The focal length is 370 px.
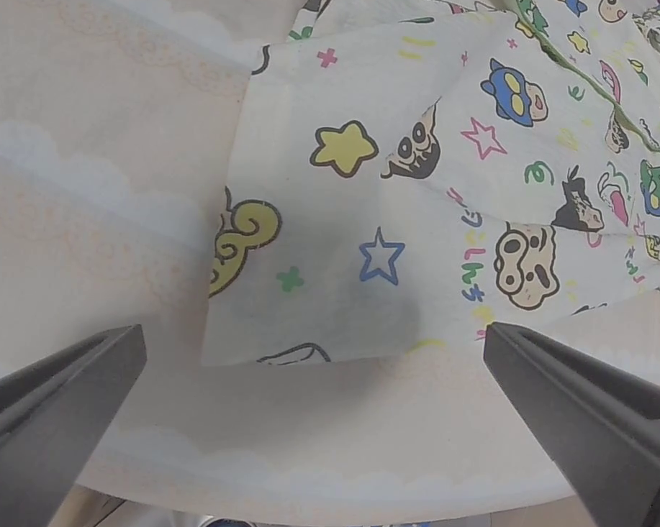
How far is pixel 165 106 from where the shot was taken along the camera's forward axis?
0.394 ft

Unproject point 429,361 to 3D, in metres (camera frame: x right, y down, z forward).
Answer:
(0.041, 0.042, 0.157)

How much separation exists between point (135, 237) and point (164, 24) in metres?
0.086

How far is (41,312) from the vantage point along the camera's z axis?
104mm

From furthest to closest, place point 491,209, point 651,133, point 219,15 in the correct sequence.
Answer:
point 651,133, point 491,209, point 219,15

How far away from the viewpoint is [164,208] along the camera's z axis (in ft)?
0.392

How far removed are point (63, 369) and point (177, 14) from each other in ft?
0.441

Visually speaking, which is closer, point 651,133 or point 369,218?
point 369,218

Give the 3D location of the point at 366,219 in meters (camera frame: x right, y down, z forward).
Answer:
(0.014, -0.016, 0.140)

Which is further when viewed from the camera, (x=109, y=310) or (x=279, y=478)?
(x=279, y=478)

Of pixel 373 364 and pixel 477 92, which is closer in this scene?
pixel 373 364

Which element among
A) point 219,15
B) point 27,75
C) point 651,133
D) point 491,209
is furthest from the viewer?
point 651,133

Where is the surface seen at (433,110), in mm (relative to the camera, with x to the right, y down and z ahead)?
(50, -70, 163)

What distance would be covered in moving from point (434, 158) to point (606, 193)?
0.153 meters

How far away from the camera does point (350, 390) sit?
0.474ft

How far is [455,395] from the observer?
163 mm

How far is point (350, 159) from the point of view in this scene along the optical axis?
0.430ft

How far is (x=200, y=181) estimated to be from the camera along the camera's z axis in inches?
4.91

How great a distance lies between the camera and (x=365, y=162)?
133 mm

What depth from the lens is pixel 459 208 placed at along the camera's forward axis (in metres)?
0.161

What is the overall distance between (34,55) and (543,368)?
185 mm

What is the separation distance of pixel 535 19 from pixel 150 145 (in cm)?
26.6

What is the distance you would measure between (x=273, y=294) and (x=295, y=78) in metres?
0.078
